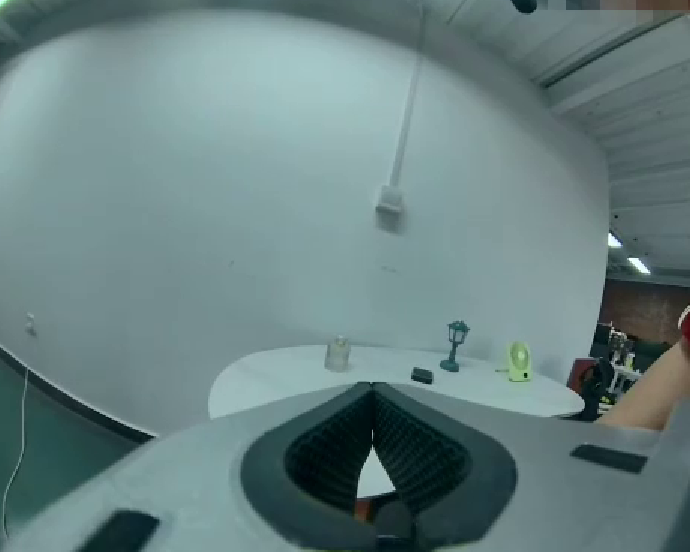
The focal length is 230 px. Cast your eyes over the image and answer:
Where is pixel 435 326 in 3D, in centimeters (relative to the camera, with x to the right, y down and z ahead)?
(39.5, 22.4, 92.8)

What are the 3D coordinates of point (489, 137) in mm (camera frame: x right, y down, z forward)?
(727, -722, 908)

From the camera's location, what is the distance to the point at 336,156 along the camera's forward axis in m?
0.816

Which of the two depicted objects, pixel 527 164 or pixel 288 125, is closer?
pixel 288 125

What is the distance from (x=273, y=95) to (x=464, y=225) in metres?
0.984

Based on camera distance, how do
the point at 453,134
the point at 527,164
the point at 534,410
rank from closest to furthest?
the point at 534,410
the point at 453,134
the point at 527,164

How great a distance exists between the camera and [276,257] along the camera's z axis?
2.663 feet

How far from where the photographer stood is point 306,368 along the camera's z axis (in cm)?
61.1

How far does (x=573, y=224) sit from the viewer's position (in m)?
1.052

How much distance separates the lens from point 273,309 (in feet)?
2.697

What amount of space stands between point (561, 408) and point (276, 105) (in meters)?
1.502

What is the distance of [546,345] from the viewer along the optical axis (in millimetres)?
1071

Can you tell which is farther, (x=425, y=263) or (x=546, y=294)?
(x=546, y=294)

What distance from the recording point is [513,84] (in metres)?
0.917

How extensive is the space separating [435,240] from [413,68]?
86.7 centimetres

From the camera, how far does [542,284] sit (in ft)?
3.362

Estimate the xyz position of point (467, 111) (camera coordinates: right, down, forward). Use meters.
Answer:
(0.593, -0.833, 0.880)

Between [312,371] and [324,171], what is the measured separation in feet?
2.269

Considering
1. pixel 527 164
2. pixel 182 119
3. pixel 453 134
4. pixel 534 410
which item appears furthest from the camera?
pixel 527 164

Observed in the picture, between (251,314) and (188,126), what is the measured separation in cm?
78.3

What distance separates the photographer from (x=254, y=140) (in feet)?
2.505

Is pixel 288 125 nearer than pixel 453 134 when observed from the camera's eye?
Yes

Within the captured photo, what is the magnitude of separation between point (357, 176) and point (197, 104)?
73.6 centimetres
